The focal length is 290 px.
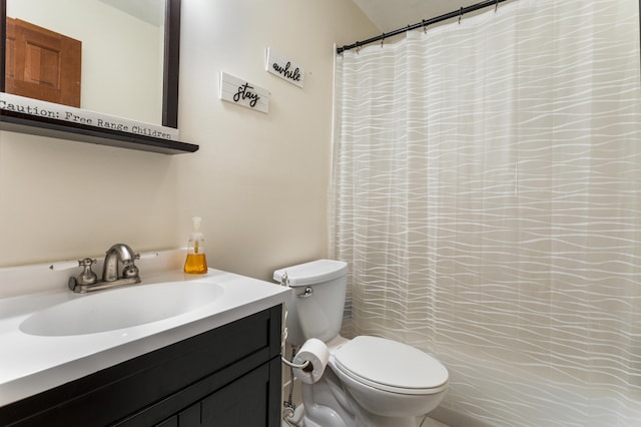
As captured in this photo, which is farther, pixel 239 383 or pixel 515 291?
pixel 515 291

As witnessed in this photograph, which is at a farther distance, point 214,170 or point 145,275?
point 214,170

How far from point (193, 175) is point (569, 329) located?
65.4 inches

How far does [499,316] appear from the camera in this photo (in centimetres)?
138

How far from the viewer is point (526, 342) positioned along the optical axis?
132 cm

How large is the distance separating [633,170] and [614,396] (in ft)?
2.93

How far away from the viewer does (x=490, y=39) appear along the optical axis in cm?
138

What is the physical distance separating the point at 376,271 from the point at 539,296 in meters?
0.75

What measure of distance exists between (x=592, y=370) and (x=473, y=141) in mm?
1076

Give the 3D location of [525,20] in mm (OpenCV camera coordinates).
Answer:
(910, -856, 1308)

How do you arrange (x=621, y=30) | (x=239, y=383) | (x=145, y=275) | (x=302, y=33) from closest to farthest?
(x=239, y=383) → (x=145, y=275) → (x=621, y=30) → (x=302, y=33)

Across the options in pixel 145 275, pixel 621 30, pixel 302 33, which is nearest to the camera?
pixel 145 275

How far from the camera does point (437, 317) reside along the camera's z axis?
58.8 inches

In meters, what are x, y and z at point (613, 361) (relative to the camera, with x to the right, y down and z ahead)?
(1.17, 0.59, 1.17)

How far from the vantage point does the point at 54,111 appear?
0.73 m

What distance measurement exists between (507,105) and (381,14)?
1.25 meters

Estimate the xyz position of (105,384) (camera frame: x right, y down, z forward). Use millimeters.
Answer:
(-366, 291, 501)

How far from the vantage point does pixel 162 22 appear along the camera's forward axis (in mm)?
1012

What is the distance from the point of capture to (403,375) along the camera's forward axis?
1.12m

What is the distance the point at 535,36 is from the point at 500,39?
134 mm

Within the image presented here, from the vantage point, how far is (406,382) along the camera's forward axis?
1.08 m

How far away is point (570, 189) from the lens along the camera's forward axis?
1.23 m

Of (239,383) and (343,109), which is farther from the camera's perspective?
(343,109)
